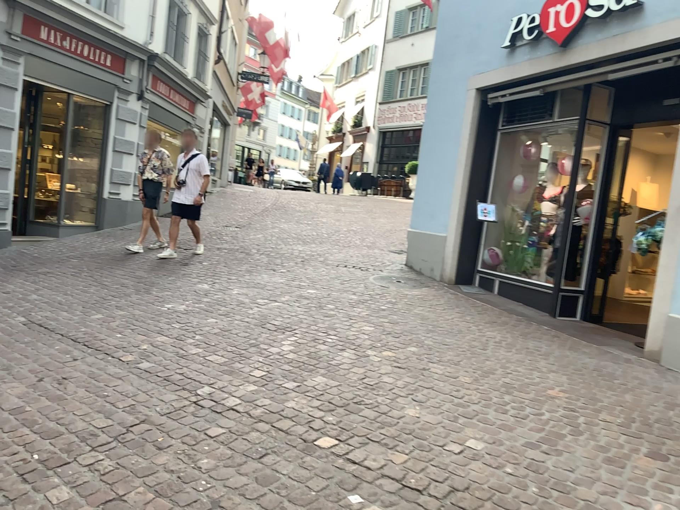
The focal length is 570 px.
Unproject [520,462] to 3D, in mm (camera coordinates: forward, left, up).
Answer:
(2619, -859, -955)

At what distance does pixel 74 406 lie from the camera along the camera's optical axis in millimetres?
3049

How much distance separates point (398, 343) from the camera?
4480 mm

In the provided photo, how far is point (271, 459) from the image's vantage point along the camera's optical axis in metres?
2.56

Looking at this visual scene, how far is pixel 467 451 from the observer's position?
8.87ft

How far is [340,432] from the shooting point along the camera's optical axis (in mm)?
2842

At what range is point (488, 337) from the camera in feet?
15.8

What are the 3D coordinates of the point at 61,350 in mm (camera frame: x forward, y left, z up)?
(3951, 1905, -664)

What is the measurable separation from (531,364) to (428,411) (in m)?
1.34

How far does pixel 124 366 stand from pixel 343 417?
5.10 feet

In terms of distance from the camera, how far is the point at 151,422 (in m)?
2.89

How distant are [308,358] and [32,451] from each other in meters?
1.85

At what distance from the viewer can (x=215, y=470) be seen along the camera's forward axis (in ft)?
8.05

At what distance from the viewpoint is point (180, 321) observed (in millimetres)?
4824

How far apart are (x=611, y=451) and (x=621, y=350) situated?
7.24ft

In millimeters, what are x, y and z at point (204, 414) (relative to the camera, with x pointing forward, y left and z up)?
(3004, 689, -842)

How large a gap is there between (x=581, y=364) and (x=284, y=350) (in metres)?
2.21
